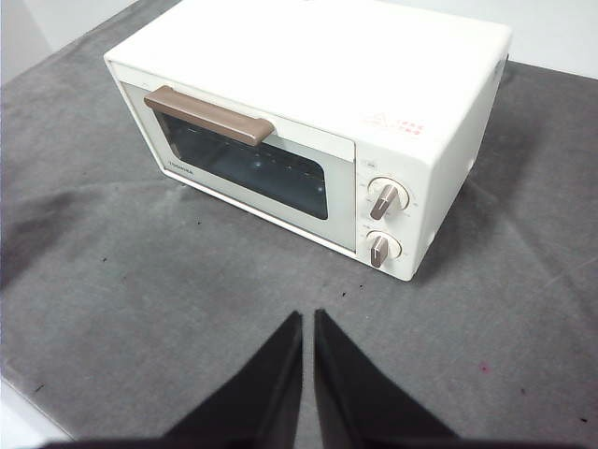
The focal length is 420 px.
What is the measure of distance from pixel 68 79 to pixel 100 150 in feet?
0.799

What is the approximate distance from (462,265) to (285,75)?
286 mm

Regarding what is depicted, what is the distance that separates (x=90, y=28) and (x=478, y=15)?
84.7 cm

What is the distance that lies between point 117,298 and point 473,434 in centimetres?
40.1

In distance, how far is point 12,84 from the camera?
0.808 metres

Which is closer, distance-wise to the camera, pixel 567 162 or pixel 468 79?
pixel 468 79

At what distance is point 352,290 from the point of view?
0.477m

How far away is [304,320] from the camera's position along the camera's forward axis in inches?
18.07

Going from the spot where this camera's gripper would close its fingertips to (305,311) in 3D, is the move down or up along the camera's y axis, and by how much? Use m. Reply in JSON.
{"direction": "down", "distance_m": 0.068}

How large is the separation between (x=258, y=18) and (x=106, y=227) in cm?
33.2

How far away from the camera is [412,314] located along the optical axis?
1.486ft

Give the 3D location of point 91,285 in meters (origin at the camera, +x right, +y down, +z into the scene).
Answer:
(-0.259, 0.075, 0.510)

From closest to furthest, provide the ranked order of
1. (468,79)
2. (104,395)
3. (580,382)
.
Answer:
(468,79), (580,382), (104,395)

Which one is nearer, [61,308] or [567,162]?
[61,308]

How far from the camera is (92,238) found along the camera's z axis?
0.557 m

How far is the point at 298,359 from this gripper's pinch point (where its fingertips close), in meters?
0.021

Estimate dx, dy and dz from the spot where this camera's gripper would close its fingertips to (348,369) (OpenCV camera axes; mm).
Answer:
(8, 0, -37)

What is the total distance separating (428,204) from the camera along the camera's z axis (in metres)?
0.351

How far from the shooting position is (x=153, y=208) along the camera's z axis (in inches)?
22.83

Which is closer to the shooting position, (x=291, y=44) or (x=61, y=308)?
(x=291, y=44)

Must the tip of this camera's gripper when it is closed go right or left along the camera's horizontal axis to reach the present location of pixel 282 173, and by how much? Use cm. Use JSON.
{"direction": "left", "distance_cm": 2.6}

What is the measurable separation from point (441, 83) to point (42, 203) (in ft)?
1.826

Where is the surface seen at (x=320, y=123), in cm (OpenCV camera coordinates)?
(1.2, -8.2, 34.6)

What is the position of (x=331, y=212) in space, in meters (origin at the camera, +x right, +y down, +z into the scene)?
(0.025, -0.011, 0.435)

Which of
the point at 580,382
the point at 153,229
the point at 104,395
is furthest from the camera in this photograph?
the point at 153,229

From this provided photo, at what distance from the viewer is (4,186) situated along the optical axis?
0.632 metres

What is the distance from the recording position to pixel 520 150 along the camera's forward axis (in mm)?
585
